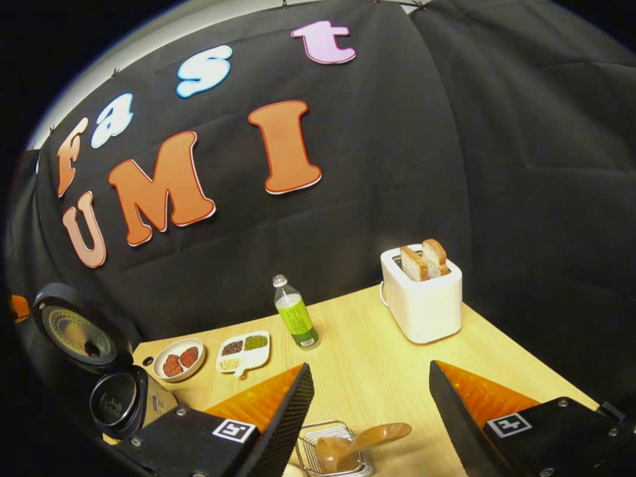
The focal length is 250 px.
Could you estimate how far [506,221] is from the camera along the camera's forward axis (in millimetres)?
578

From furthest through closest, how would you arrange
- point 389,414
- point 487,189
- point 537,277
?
1. point 487,189
2. point 537,277
3. point 389,414

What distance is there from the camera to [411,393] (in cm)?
31.0

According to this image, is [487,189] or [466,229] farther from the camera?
[466,229]

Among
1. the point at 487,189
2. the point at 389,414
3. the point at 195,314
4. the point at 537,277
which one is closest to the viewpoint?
the point at 389,414

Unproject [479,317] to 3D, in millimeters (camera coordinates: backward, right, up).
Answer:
(-426, 346, -194)

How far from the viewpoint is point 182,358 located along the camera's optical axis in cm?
57.5

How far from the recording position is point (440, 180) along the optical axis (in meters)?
0.716

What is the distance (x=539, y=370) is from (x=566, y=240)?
0.408 meters

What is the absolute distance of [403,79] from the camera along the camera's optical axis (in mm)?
625

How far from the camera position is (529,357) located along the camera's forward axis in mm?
261

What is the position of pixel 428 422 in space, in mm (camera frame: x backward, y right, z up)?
(-239, 147, -309)

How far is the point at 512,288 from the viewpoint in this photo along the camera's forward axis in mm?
590

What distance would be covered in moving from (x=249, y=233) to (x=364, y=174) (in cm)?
38.7

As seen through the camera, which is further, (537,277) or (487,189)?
(487,189)

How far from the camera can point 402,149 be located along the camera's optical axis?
685mm

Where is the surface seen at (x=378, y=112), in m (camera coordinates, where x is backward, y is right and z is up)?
(-0.651, 0.162, 0.444)

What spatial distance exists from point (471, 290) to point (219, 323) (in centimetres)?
92.6

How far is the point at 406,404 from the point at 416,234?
23.61 inches

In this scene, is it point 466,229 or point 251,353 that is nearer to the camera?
point 251,353

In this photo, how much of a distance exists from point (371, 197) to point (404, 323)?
43.3 cm

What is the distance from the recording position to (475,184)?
2.163 feet

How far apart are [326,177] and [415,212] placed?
30.8 cm
